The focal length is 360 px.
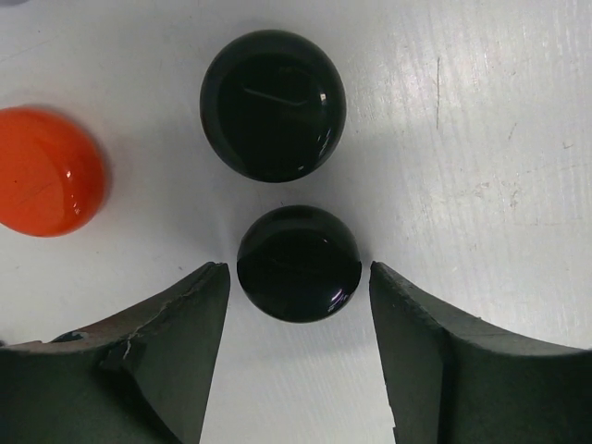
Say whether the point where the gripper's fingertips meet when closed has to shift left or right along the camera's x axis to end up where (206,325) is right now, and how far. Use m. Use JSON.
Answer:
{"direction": "left", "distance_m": 0.030}

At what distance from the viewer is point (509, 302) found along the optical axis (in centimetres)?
15.8

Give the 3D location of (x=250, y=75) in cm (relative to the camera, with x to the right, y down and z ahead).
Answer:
(-1.4, -4.7, 11.2)

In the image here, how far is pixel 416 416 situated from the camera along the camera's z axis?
0.290ft

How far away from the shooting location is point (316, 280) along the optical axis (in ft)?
0.43

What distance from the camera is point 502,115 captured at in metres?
0.13

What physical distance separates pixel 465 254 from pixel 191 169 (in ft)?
0.39

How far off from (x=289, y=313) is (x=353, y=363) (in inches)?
2.36

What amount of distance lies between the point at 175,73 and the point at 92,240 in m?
0.08

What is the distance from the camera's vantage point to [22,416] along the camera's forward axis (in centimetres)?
4.7

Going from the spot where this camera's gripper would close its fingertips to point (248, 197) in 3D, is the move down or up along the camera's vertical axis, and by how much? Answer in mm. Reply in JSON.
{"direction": "up", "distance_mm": 29}

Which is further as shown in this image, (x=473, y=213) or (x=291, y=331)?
(x=291, y=331)

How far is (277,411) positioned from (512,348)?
6.21 inches

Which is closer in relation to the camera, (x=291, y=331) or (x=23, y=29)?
(x=23, y=29)

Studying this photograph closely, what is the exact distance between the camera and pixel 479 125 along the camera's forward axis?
13.1cm

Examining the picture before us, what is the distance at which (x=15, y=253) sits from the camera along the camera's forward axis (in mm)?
165

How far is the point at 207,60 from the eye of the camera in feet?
0.42

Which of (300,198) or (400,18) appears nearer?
(400,18)

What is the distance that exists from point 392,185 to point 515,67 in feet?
0.19

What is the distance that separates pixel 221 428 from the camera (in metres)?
0.20

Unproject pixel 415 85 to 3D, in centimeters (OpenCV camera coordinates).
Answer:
(4.2, -4.9, 12.7)

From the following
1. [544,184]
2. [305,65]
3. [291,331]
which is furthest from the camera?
[291,331]

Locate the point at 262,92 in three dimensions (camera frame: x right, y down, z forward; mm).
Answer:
(-11, -42, 114)

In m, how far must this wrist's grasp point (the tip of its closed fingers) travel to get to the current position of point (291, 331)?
0.04

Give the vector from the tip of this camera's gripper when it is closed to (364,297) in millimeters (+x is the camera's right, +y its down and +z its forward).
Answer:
(30, 14, 12)

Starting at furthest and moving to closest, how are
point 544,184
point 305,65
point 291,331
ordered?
point 291,331 → point 544,184 → point 305,65

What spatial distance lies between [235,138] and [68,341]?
7.6cm
